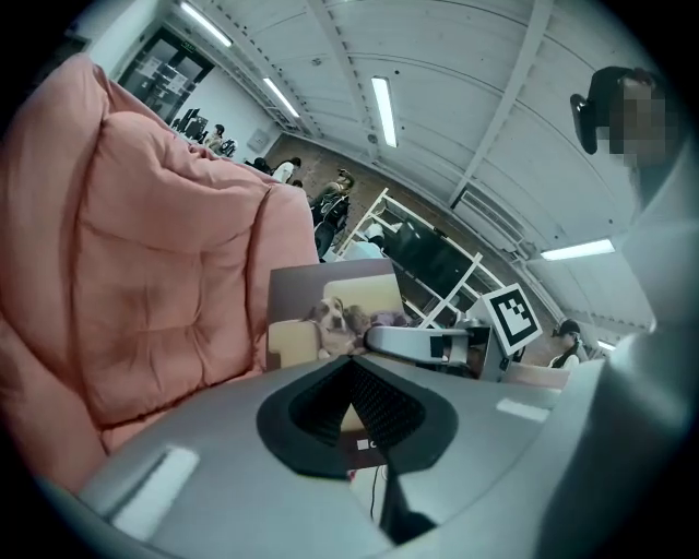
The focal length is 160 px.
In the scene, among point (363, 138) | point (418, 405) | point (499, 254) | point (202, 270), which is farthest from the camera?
point (363, 138)

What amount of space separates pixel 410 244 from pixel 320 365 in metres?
2.958

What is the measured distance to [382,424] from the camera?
0.072 metres

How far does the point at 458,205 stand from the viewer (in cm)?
273.1

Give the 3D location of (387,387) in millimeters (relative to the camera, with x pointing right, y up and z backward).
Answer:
(19, -53, -71)

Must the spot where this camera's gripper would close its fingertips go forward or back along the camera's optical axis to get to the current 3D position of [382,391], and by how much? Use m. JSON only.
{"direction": "back", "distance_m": 0.036}

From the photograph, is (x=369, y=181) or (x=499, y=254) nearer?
(x=499, y=254)

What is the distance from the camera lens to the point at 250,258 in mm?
372

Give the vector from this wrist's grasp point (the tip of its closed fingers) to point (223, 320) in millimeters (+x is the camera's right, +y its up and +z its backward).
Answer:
(-281, -39, -198)

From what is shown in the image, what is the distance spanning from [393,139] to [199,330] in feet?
10.621

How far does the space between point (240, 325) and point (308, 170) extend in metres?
5.226

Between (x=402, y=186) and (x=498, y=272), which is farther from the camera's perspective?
(x=402, y=186)

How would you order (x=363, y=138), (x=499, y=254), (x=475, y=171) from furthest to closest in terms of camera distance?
(x=363, y=138) > (x=499, y=254) > (x=475, y=171)

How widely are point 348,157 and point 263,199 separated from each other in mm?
4751

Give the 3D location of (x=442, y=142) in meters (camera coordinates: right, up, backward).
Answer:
(1.518, 2.175, -1.983)

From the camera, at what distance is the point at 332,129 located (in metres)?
3.530

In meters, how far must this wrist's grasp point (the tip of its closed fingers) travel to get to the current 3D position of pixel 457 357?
0.114

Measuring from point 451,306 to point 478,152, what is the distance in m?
2.542

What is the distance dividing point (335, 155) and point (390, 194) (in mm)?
2096

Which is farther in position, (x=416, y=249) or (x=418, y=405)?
(x=416, y=249)

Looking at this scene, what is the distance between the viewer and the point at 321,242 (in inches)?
85.29

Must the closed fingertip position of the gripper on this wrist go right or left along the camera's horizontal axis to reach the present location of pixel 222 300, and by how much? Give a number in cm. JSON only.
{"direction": "left", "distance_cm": 28.2}

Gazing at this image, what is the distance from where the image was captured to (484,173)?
1899mm

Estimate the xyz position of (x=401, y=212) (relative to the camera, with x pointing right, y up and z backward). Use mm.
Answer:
(1065, 1315, -3078)

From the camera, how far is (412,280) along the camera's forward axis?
322.0 cm

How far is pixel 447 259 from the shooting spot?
257.0 centimetres

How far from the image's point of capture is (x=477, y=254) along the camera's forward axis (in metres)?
2.421
